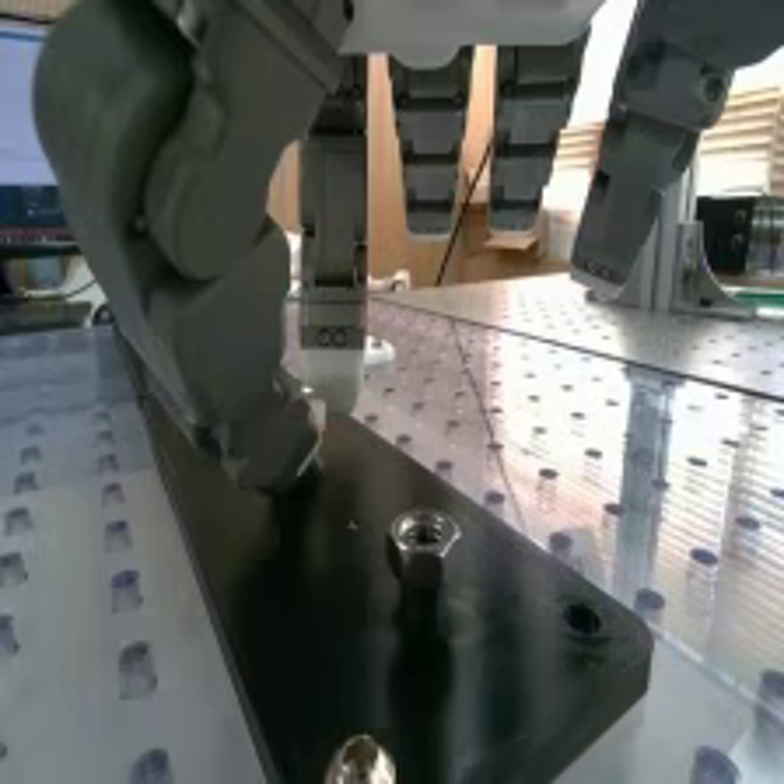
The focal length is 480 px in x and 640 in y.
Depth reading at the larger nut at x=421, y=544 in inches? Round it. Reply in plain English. About 4 inches from the camera.
